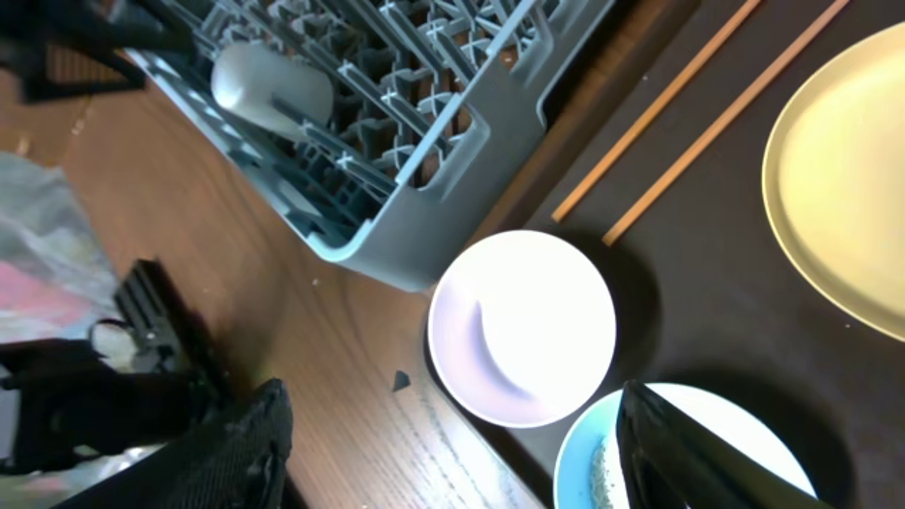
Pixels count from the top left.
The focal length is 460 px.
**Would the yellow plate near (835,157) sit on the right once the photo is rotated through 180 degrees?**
no

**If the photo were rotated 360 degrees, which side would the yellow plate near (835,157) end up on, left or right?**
right

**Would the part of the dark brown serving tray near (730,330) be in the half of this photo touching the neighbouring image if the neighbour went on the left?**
no

